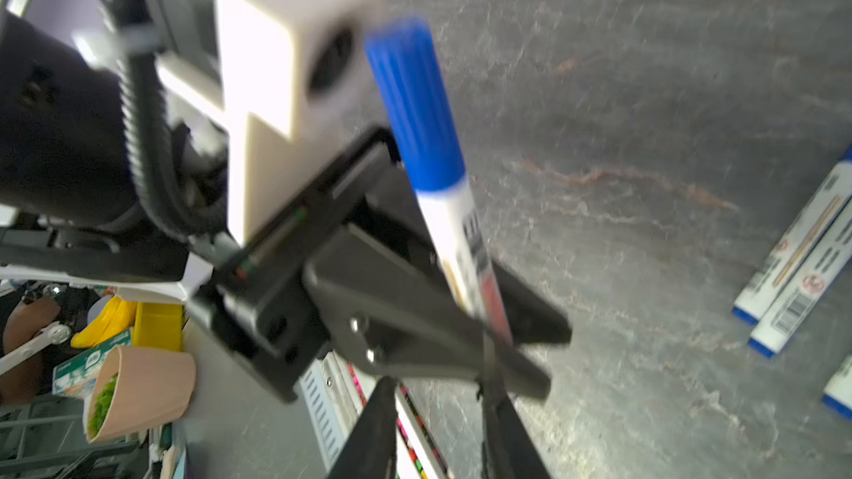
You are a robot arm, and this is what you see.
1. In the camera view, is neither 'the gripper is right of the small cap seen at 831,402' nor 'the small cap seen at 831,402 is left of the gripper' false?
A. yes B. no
B. no
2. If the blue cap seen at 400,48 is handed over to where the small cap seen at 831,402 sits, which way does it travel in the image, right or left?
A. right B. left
A. right
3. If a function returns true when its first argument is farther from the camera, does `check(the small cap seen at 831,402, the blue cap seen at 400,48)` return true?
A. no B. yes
B. yes
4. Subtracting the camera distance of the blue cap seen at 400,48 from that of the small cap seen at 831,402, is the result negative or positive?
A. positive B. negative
A. positive
